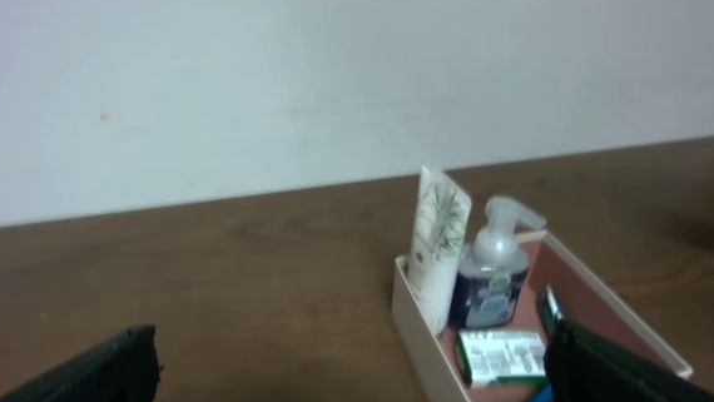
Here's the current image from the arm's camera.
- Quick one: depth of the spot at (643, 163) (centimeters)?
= 79.1
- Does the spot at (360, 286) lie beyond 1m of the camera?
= No.
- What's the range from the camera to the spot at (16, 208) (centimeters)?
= 62.6
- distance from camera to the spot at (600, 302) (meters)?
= 0.414
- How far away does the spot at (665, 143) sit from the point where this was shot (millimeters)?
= 860
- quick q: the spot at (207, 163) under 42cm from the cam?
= No.
